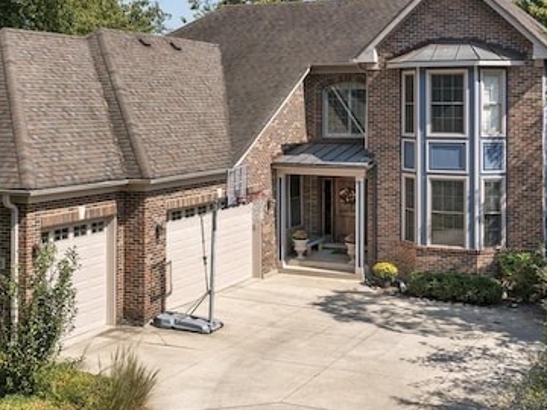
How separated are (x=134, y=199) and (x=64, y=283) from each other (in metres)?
5.18

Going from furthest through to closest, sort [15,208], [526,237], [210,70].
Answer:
[210,70], [526,237], [15,208]

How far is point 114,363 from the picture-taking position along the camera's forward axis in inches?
458

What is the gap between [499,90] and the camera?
20.8m

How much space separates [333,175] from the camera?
2232cm

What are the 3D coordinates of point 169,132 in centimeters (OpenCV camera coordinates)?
(-250, -173, 1896)

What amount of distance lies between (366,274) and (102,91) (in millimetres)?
9071

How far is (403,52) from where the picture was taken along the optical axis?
71.2 ft

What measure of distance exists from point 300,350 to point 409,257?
744cm

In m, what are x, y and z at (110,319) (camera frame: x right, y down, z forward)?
(-3.40, 2.39, 16.39)

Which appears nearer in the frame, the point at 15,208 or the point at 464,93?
the point at 15,208

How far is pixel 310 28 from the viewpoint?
26.3 m

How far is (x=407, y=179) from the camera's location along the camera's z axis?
2205cm

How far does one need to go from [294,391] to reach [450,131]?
1063 centimetres

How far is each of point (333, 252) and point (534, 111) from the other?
7362mm

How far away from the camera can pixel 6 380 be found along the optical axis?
440 inches

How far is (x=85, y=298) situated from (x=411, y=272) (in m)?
9.32

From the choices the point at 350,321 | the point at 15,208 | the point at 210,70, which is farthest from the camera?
the point at 210,70

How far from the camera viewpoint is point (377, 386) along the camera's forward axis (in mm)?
13006

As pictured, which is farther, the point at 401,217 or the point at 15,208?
the point at 401,217

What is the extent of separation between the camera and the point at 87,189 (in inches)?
595

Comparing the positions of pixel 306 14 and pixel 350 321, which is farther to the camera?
pixel 306 14

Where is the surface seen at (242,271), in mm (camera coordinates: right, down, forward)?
(-848, 1784, 21502)
